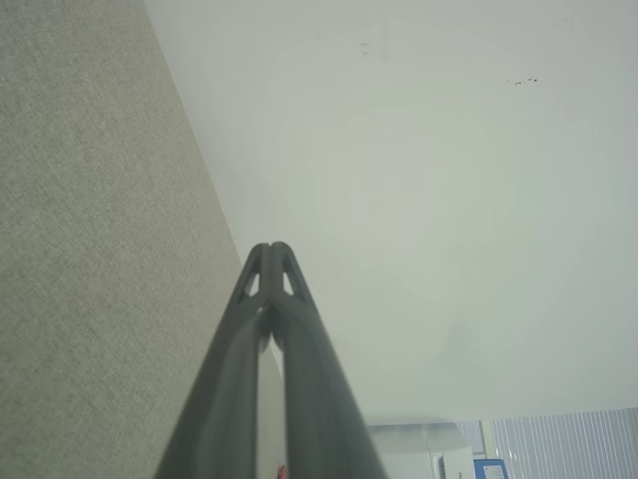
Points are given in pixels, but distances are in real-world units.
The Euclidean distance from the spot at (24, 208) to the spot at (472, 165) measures 26.5 inches.
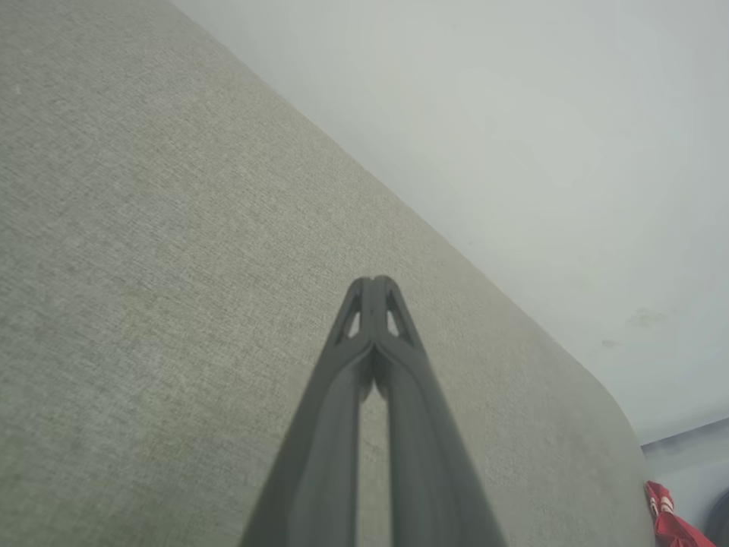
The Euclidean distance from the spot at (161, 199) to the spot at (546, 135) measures 21.8 inches.
